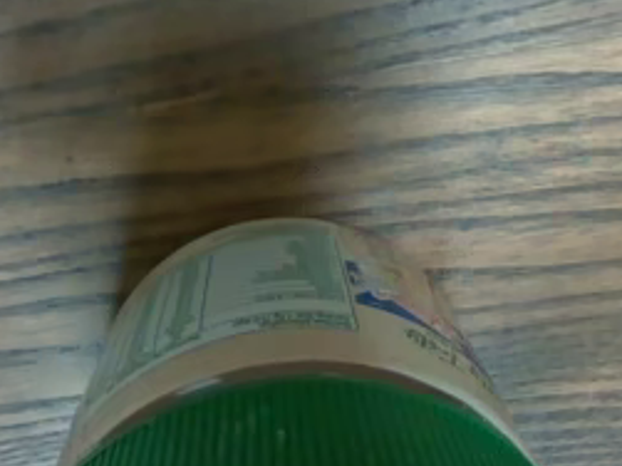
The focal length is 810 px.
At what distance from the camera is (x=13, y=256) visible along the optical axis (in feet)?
0.475

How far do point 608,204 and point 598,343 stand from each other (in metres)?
0.029

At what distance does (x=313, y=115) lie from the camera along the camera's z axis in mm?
141

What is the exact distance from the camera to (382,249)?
0.455 ft

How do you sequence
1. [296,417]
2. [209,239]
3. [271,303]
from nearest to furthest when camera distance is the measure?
[296,417] < [271,303] < [209,239]

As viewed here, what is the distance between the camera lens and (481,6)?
0.137 m

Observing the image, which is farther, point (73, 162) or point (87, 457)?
point (73, 162)

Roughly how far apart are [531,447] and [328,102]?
0.275 ft

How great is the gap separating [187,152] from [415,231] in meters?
0.044

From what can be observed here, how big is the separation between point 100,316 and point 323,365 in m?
0.072

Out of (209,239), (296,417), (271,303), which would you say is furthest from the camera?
(209,239)

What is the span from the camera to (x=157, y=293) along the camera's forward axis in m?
0.122

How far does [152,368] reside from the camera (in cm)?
9.8

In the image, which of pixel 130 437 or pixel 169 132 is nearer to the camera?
pixel 130 437

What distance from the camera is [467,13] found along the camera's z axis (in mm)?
137

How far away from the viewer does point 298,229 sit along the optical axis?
132mm

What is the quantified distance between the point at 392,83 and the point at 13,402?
0.092 meters

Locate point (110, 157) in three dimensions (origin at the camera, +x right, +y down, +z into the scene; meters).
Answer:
(-0.034, -0.013, 0.140)

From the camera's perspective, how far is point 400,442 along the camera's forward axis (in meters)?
0.080

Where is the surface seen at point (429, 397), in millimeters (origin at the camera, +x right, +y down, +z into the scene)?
(13, 18, 89)

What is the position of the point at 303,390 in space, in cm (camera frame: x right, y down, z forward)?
(-0.1, 1.7, 8.6)

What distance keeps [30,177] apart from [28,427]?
0.049m

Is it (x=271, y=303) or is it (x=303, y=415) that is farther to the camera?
(x=271, y=303)
